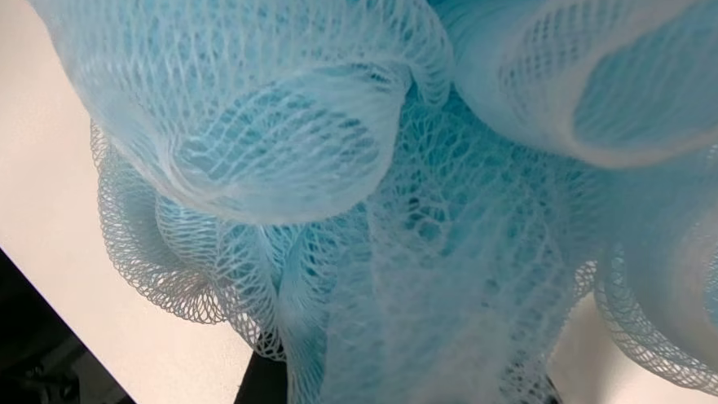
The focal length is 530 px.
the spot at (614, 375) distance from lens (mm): 281
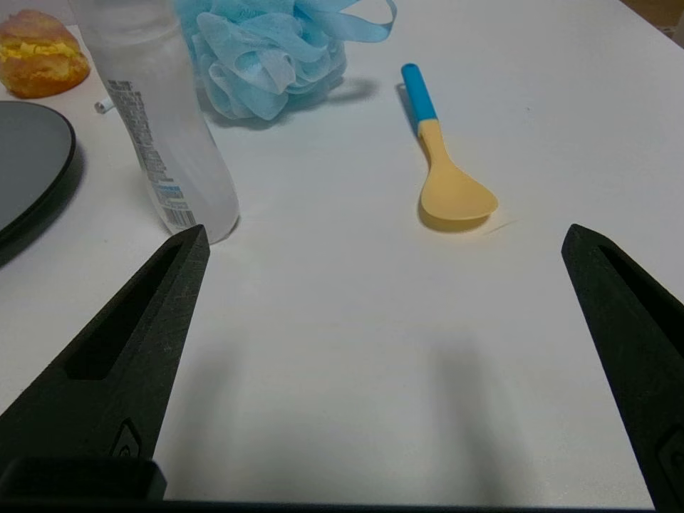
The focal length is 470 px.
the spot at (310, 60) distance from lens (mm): 344
